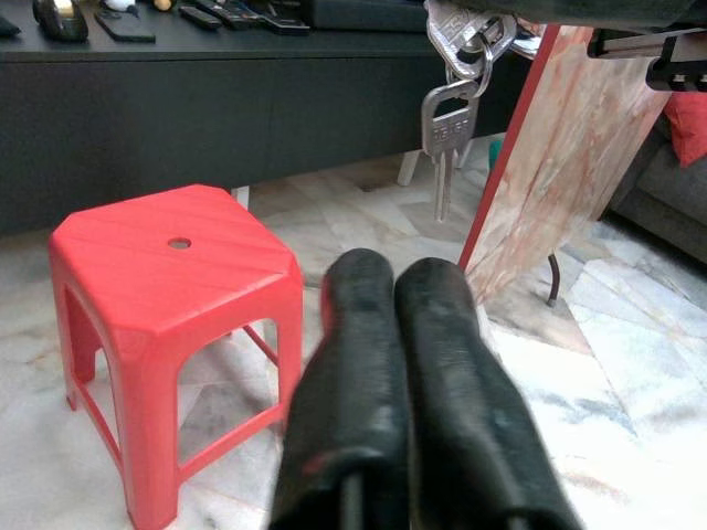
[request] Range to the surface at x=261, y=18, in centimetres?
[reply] 108.2 centimetres.
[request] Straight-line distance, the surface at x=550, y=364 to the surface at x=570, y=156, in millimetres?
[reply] 586 millimetres.
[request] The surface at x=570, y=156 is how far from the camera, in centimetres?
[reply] 88.1 centimetres.
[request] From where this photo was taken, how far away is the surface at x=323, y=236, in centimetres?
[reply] 141.6 centimetres.
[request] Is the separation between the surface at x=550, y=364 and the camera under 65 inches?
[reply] Yes.
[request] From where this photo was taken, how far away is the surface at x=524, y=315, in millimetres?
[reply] 1328 millimetres.
